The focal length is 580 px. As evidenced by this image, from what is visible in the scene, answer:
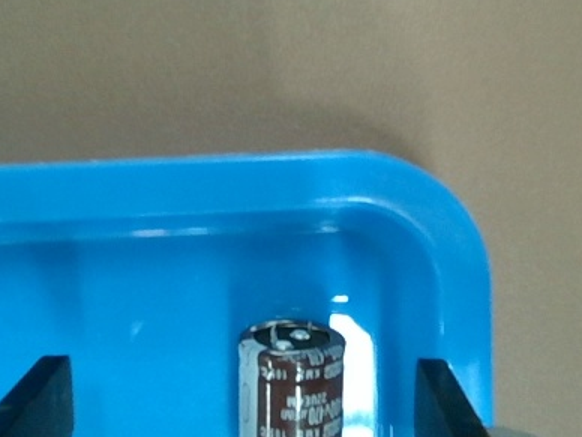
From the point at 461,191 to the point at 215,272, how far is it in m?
0.079

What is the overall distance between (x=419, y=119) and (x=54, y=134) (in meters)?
0.109

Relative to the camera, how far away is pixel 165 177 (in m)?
0.141

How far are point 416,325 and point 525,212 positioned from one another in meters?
0.053

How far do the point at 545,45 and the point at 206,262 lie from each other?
4.77 inches

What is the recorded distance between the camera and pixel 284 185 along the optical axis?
143mm

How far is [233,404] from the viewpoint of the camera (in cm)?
18.2

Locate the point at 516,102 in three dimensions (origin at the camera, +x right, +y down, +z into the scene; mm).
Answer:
(69, -35, 175)

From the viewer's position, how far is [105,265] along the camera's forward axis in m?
0.174

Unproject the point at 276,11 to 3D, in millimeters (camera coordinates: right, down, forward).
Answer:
(-4, -61, 167)

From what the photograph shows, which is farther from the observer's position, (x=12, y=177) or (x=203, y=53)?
(x=203, y=53)

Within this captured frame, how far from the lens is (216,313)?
0.178 m

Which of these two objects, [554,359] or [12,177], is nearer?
[12,177]

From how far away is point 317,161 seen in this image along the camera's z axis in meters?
0.142

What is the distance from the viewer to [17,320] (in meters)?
0.175

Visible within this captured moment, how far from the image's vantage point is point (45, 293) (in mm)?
174
